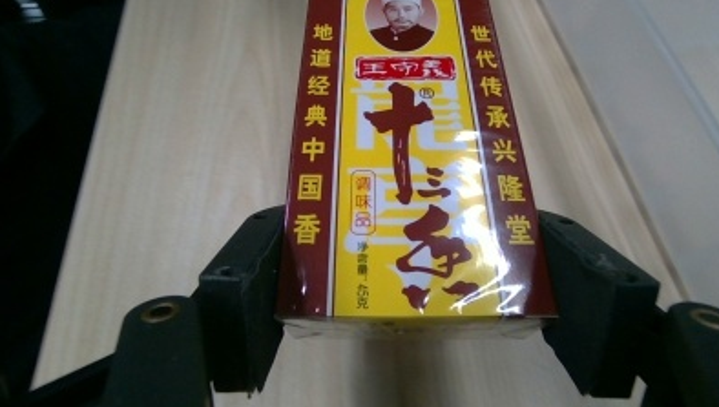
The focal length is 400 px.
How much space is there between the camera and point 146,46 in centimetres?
19.6

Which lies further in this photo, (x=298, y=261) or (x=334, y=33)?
(x=334, y=33)

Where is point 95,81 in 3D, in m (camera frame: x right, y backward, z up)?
(-0.183, -0.278, 0.085)

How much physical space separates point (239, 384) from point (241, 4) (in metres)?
0.198

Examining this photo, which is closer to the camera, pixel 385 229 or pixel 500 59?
pixel 385 229

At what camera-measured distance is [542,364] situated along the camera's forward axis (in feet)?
0.435

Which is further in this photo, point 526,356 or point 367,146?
point 526,356

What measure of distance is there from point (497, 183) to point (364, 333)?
0.044m

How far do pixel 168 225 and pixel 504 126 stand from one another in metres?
0.128

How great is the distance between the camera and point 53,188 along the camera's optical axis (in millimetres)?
247

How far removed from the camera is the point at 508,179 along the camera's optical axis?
86 mm

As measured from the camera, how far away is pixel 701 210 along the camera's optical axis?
152mm

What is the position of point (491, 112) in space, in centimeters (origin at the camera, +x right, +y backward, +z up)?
(3.2, -9.4, 2.2)

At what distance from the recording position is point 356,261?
7.9 centimetres

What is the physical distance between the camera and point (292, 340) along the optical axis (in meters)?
0.136

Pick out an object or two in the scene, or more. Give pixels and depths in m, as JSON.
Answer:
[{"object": "pale wooden table", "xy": [166, 168], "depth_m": 0.166}, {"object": "red-and-yellow rectangular cardboard spice box", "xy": [411, 159], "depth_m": 0.088}]

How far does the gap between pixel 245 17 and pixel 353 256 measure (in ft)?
0.568

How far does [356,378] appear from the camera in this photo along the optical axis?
5.17 inches
